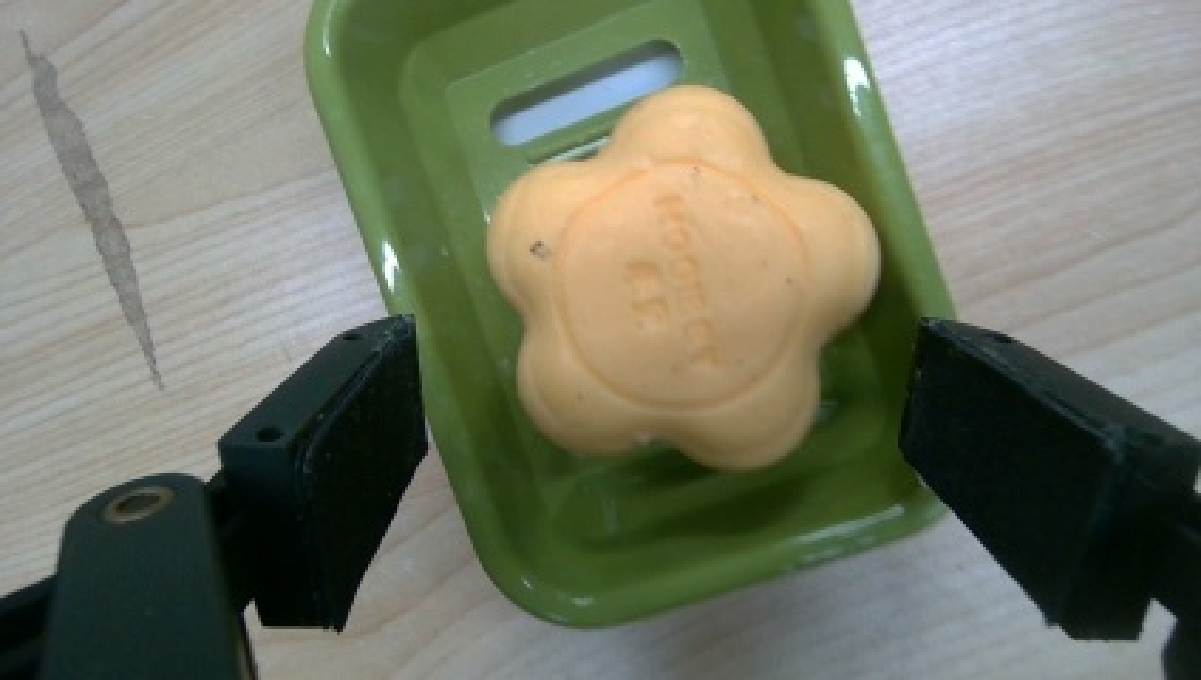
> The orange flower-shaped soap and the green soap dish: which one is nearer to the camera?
That's the orange flower-shaped soap.
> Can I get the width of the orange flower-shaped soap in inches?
Around 2.4 inches, I'd say.
